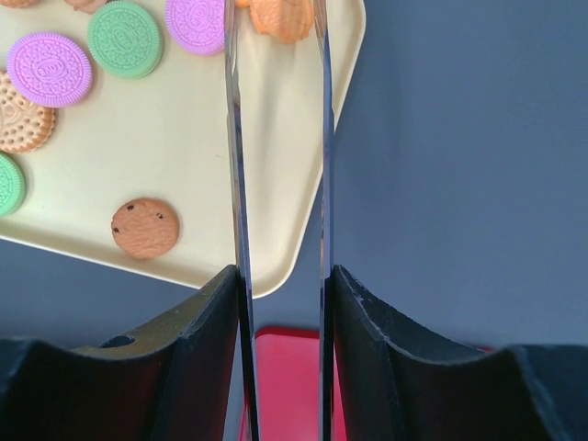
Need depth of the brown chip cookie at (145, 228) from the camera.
23.9 centimetres
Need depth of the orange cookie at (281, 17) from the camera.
21.4 centimetres
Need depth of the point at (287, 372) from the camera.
27.0 centimetres
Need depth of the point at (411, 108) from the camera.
24.5 centimetres
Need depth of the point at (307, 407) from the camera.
27.8 centimetres
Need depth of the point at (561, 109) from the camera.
25.2 centimetres
